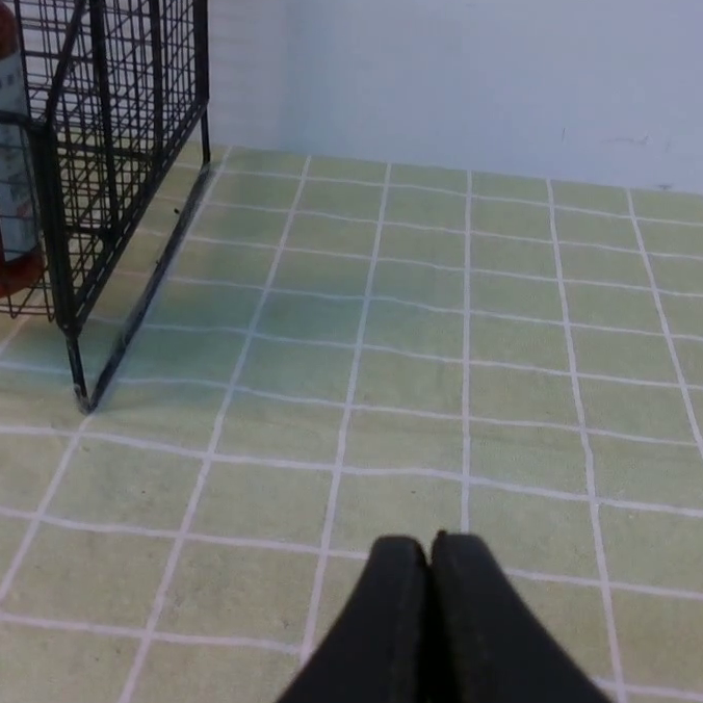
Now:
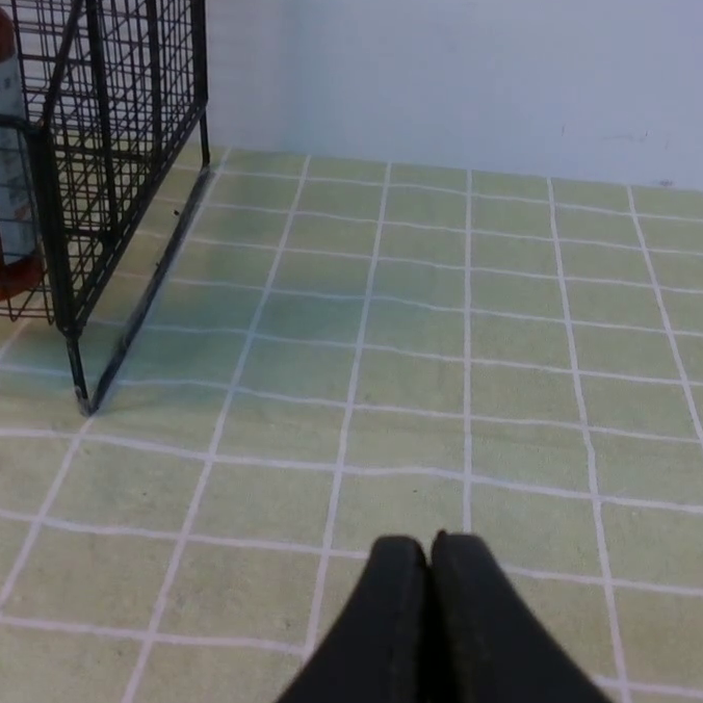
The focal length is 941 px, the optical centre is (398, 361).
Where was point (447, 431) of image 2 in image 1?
[446, 432]
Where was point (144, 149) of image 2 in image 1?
[145, 147]
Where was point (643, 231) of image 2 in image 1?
[642, 234]
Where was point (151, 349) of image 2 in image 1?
[150, 348]
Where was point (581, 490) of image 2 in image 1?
[579, 492]
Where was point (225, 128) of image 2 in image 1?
[226, 126]
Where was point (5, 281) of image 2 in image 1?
[5, 278]
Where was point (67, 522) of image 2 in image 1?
[65, 520]
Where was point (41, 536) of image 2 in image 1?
[39, 533]
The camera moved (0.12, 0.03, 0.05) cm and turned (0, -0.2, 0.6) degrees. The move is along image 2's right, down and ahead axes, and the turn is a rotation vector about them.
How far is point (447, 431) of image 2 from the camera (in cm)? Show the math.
In image 1: (446, 432)
Lens distortion: small
With the camera's turn undone = (446, 432) rotated by (0, 0.2, -0.6) degrees = (450, 431)
Disparity in x = 450 - 447 = 3 px, too small to triangulate
Estimated depth ~ 38.3 cm
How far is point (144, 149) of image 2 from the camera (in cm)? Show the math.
In image 1: (145, 147)
Lens distortion: small
With the camera's turn undone = (145, 147) rotated by (0, 0.2, -0.6) degrees = (146, 150)
Disparity in x = 146 - 144 = 2 px, too small to triangulate
Estimated depth ~ 46.4 cm
